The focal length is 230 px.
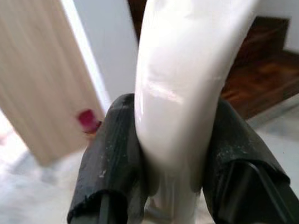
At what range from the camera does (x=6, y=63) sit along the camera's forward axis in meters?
0.957

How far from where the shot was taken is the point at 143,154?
65 millimetres

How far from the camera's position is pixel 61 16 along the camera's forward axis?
954 millimetres

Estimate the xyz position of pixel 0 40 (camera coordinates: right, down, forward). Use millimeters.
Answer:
(-623, -300, 911)

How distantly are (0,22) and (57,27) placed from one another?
0.216 meters

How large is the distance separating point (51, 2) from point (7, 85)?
42.1 centimetres

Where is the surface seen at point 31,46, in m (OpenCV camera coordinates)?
(-0.516, -0.289, 0.964)

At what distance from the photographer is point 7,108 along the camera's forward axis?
1052mm

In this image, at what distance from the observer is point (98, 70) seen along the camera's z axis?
2.428 feet

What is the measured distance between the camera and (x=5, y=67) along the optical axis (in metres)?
0.962

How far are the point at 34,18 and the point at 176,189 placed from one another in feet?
3.503

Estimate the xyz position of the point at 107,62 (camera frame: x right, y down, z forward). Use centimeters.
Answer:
(-13.7, -16.3, 73.4)

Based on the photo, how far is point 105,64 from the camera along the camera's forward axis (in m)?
0.735

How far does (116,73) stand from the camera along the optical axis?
761 millimetres

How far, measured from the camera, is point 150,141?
0.203 ft

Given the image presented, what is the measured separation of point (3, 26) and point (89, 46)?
1.573ft
